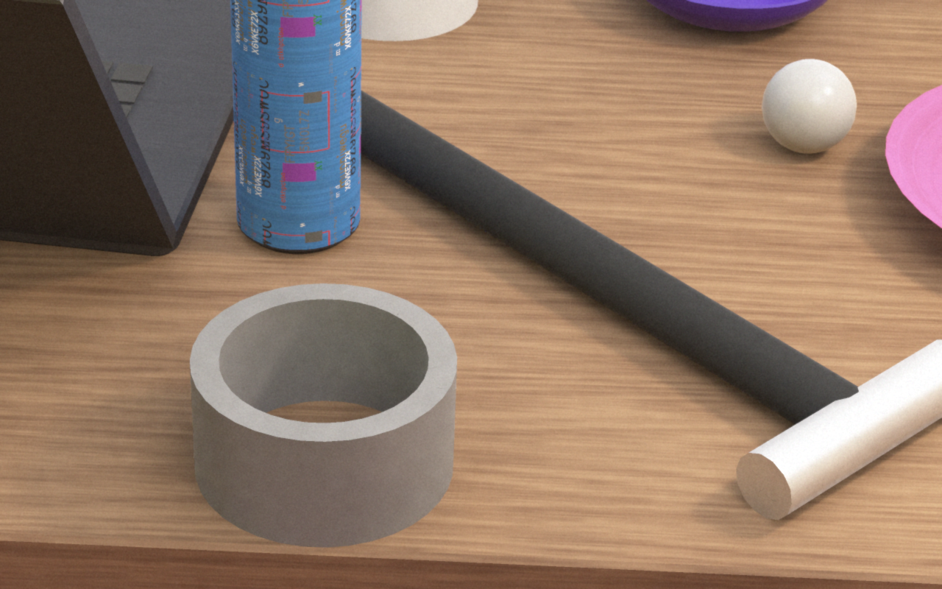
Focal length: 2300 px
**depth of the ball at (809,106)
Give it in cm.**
103.2 cm.

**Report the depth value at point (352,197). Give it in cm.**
97.3 cm.

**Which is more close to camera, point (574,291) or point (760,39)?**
Point (574,291).

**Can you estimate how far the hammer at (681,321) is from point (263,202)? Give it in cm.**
18.4 cm.

